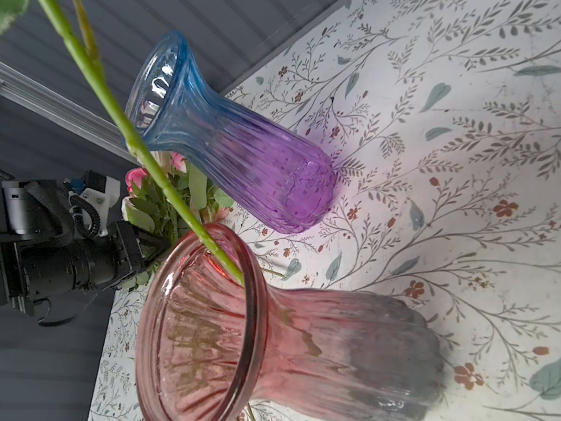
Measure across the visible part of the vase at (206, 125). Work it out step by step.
Real span ≈ 22.7 cm
Edges: (141, 71), (320, 219)
Span in pixels = √((320 − 141)² + (219 − 71)²) = 232 px
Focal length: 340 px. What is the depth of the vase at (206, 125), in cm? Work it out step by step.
Depth = focal length × real span / span in pixels = 340 × 22.7 / 232 = 33.3 cm
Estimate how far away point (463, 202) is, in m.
0.29
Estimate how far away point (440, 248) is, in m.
0.29
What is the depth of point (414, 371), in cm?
23.1
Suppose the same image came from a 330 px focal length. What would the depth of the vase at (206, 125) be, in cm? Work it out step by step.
Depth = focal length × real span / span in pixels = 330 × 22.7 / 232 = 32.3 cm
